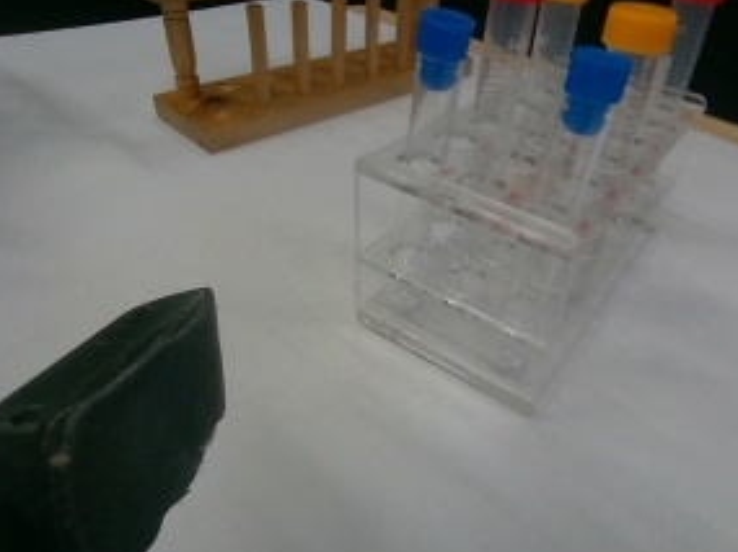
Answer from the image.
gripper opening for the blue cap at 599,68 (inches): 0.6
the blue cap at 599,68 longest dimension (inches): 0.8
